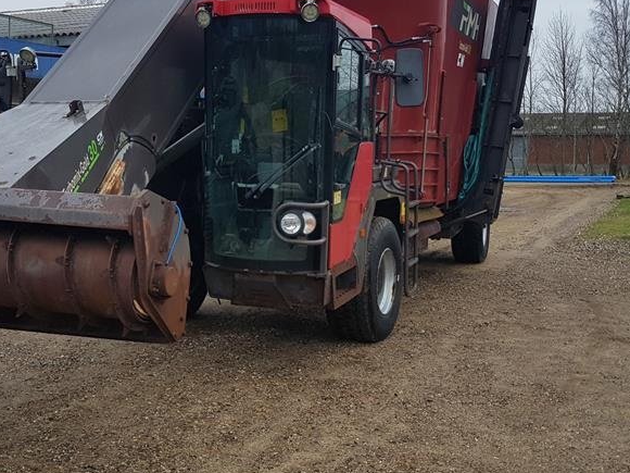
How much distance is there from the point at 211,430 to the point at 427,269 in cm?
726

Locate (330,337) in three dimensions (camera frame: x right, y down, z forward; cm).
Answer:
(14, 91, 764)

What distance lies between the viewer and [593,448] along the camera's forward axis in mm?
5107

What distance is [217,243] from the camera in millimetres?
6286

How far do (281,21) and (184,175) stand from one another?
151 cm

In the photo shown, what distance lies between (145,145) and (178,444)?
2.03m

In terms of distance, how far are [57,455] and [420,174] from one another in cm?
503

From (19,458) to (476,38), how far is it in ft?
23.8

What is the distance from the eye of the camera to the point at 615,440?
5245 millimetres

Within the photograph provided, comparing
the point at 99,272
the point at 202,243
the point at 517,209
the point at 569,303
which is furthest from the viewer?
the point at 517,209

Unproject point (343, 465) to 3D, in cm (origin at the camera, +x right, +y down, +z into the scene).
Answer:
(16, 129, 475)

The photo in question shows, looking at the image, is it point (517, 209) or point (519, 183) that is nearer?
point (517, 209)

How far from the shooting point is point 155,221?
13.6 feet

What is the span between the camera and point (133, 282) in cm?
410

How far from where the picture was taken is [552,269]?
1229cm

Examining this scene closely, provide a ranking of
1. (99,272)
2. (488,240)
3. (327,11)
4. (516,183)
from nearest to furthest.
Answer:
(99,272), (327,11), (488,240), (516,183)

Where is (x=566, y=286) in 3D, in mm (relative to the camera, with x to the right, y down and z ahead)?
(3175, 628, 10795)

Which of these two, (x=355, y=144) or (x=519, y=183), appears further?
(x=519, y=183)

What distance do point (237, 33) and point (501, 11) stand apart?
4.94 m

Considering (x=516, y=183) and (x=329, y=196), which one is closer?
(x=329, y=196)

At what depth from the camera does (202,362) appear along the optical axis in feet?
22.4

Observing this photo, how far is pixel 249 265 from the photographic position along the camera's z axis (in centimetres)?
620

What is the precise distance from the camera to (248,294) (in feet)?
20.7
